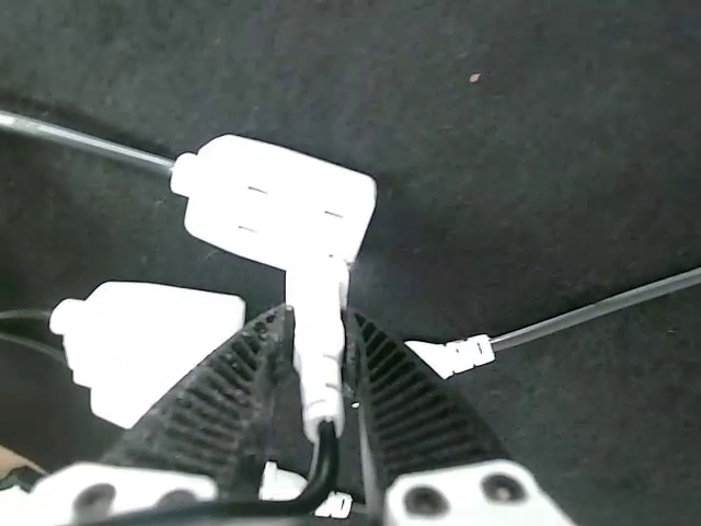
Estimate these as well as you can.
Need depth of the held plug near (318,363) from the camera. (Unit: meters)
About 0.121 m.
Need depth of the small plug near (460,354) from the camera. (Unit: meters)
About 0.173 m.
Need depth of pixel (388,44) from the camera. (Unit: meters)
About 0.135 m.
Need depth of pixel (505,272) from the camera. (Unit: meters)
About 0.164 m.
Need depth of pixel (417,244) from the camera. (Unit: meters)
About 0.160 m.
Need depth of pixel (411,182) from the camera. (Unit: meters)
About 0.151 m.
